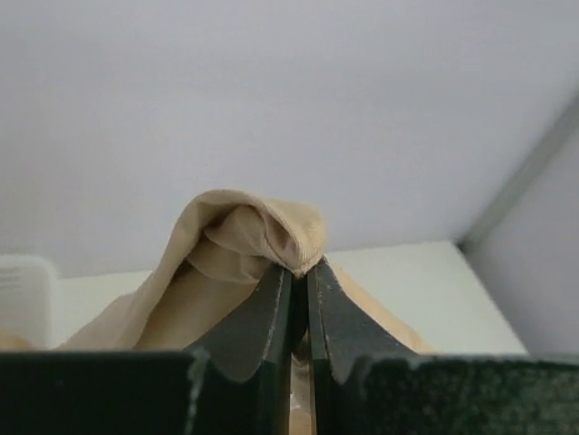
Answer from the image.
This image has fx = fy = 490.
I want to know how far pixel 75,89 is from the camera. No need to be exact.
50 cm.
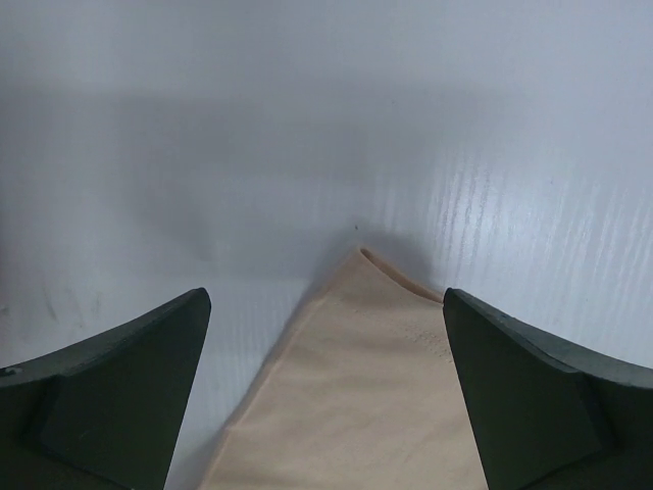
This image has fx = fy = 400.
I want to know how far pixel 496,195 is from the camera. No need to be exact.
15 cm.
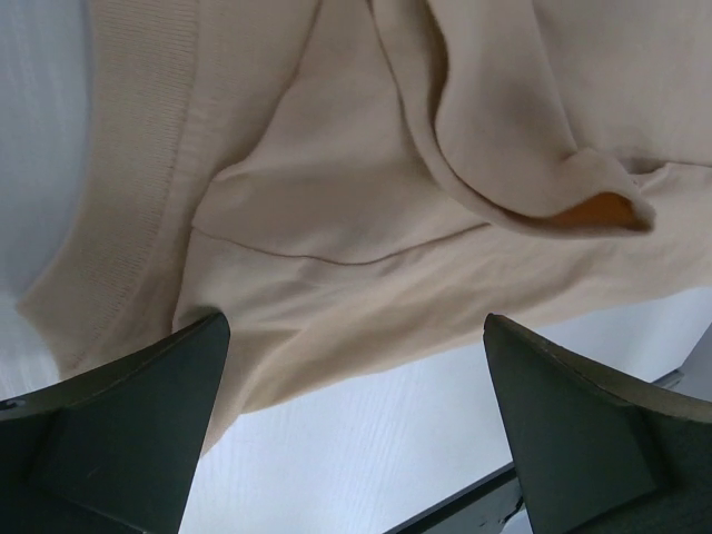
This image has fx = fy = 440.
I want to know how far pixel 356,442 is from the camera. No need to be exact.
26 cm.
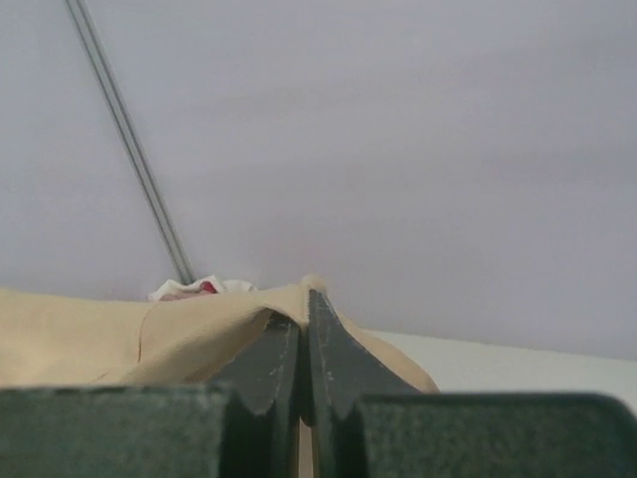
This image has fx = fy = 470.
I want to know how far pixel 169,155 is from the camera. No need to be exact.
104 cm.
